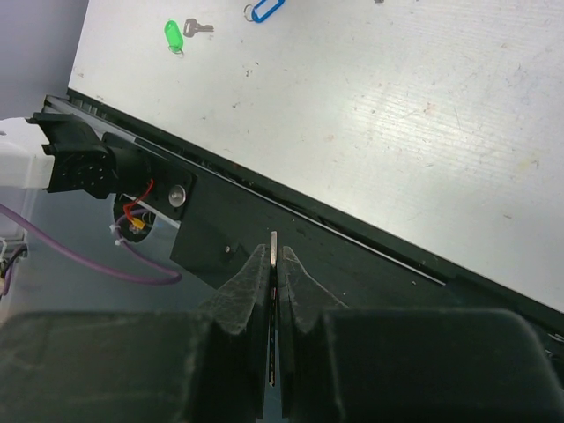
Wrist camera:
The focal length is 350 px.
- what's the real distance the green tag near (x=174, y=33) to the spot at (x=312, y=222)
a) 333 mm
b) 703 mm
- a) 333 mm
- From the camera, how far is the green tag near (x=174, y=33)?
a) 267 mm
b) 866 mm
c) 148 mm
d) 481 mm
- d) 481 mm
- Depth check: is the spot at (x=265, y=195) in front of the spot at (x=149, y=73) from the camera's point of view?
a) No
b) Yes
- b) Yes
- Quick sanity check: the spot at (x=414, y=96) more than 200 mm out from the camera?
a) No
b) Yes
- b) Yes
- How far is the spot at (x=144, y=187) located from the spot at (x=265, y=195)?
a) 183 mm
b) 103 mm
c) 586 mm
d) 328 mm
- a) 183 mm
